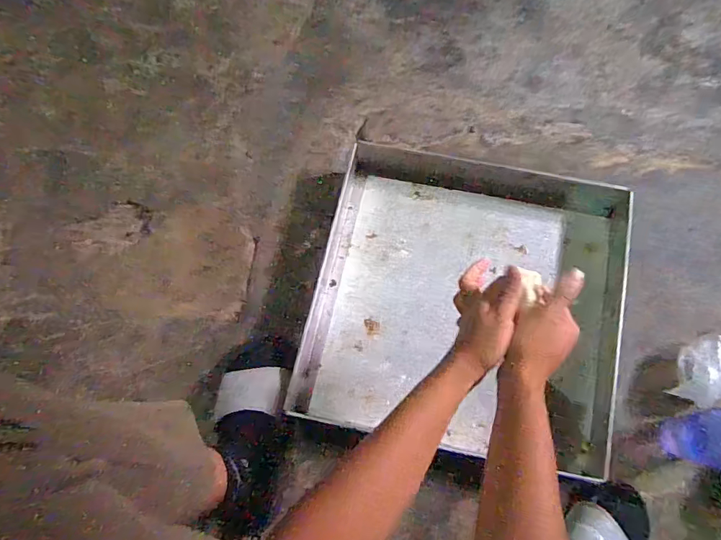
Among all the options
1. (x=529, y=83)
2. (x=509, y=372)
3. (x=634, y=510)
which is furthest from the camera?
(x=529, y=83)

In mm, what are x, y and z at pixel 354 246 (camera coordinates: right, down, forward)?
(-8, -36, 789)

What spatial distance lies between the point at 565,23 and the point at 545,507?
878 millimetres

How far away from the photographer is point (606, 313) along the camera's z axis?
0.698 metres

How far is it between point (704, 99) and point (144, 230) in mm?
1027

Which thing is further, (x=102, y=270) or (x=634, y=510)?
(x=102, y=270)

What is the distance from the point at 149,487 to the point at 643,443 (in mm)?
665

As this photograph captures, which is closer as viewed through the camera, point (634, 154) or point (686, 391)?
point (686, 391)

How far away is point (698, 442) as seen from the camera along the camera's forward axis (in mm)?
609

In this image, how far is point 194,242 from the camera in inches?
31.94

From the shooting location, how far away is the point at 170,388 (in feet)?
2.282

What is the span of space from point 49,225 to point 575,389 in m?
0.883

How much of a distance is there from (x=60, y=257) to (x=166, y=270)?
0.572ft

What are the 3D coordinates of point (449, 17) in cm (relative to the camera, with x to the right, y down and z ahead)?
(17.1, -47.6, 92.1)

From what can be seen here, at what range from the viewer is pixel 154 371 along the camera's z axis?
0.716 meters

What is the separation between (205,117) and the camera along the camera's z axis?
34.27 inches

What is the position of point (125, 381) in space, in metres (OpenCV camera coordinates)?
(-0.347, 0.169, 0.703)

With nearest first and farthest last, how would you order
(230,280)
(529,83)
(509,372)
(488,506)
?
(488,506) < (509,372) < (230,280) < (529,83)

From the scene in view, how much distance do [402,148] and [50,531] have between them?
684 millimetres

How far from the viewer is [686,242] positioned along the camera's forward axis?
74.9 cm

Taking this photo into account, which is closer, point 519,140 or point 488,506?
point 488,506

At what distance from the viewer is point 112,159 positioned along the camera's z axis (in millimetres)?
873

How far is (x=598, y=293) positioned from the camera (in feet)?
2.332
